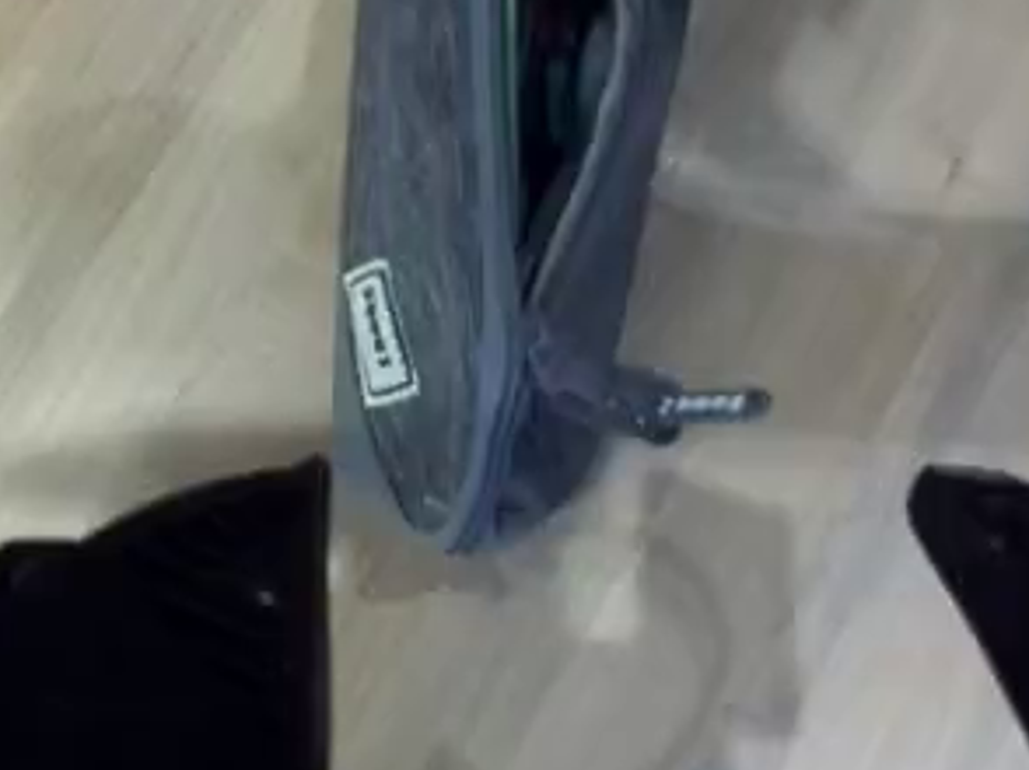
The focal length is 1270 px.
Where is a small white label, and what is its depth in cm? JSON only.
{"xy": [372, 323], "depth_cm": 33.7}
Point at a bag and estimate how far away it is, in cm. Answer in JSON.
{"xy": [537, 222], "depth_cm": 30.4}
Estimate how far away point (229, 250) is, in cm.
38.6
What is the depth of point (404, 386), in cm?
32.8
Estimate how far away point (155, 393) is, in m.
0.380
